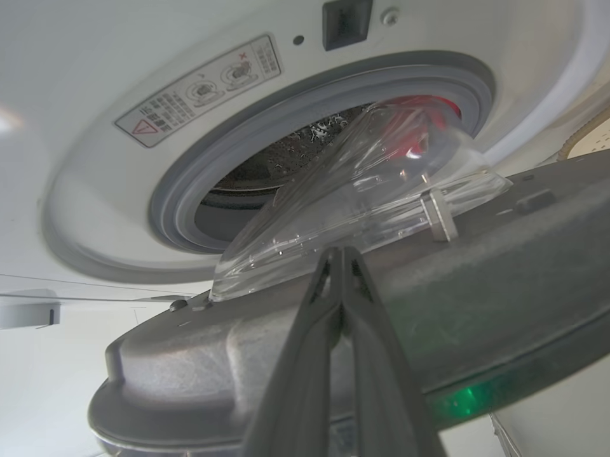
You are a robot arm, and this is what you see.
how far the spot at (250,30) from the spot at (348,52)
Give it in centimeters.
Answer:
Best guess: 5.4 centimeters.
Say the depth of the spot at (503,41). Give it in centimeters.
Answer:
Approximately 19.3 centimeters.
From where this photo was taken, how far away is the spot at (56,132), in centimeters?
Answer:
16.6 centimeters or so.
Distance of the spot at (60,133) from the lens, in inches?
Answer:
Close to 6.6 inches.
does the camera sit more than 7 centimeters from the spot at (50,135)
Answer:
Yep.
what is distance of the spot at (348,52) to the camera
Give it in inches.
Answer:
Roughly 6.7 inches from the viewpoint.
